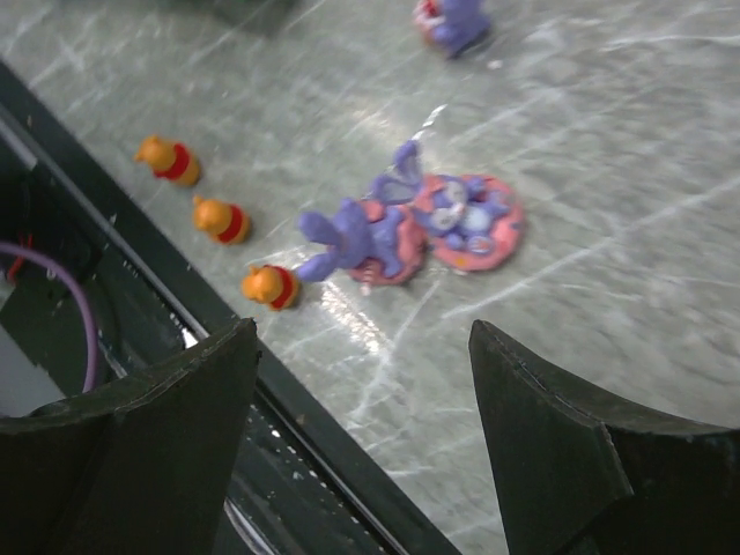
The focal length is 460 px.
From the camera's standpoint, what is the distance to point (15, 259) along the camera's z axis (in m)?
0.391

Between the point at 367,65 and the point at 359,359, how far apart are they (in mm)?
212

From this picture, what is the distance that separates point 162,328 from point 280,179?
152 millimetres

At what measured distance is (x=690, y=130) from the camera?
271mm

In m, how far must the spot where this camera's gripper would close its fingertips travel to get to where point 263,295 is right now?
0.157

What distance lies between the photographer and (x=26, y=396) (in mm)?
388

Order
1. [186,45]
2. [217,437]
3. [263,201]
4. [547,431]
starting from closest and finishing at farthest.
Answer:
1. [547,431]
2. [217,437]
3. [263,201]
4. [186,45]

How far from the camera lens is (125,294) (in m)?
0.371

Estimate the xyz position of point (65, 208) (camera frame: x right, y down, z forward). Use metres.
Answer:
(-0.275, -0.059, 0.394)

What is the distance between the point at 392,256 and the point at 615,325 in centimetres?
14.2

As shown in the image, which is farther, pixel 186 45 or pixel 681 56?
pixel 186 45

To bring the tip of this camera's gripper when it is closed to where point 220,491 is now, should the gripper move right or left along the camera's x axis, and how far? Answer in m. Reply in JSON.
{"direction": "left", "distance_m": 0.035}

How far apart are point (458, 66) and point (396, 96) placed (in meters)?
0.047

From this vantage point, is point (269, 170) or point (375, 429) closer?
point (375, 429)

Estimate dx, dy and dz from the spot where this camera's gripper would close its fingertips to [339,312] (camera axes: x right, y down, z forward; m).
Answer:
(-0.023, 0.008, 0.173)

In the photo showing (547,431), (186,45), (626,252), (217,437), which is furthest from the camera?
(186,45)

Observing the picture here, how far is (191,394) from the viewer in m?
0.097

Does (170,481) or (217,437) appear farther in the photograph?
(217,437)

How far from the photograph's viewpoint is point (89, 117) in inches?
15.71

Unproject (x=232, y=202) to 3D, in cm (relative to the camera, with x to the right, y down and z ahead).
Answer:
(-11.4, -5.6, 35.2)

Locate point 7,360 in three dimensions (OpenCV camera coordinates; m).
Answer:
(-0.328, 0.075, 0.396)

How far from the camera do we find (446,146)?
0.311 meters

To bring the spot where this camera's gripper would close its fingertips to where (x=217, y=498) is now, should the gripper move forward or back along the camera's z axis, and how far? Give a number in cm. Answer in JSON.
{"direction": "back", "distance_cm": 3.6}

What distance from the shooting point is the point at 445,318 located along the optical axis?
0.989 feet

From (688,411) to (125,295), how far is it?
40.8cm

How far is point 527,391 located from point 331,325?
0.242 m

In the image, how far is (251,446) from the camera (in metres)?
0.331
